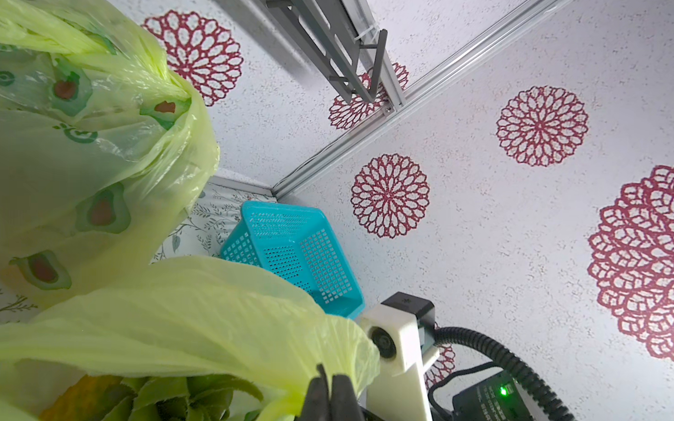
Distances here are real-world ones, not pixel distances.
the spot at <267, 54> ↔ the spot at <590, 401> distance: 34.0 in.
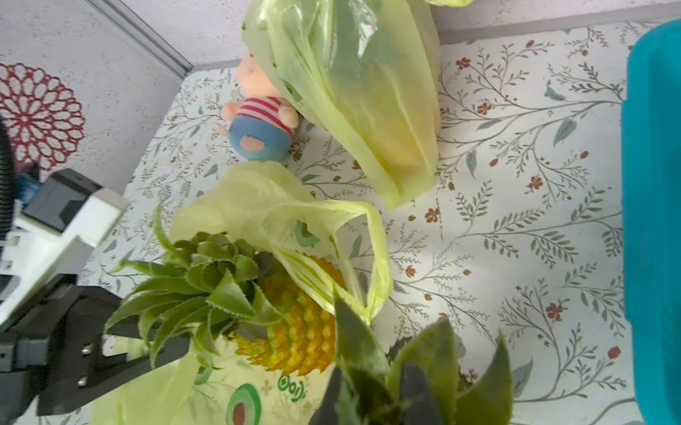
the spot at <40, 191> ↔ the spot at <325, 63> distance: 7.9 in.
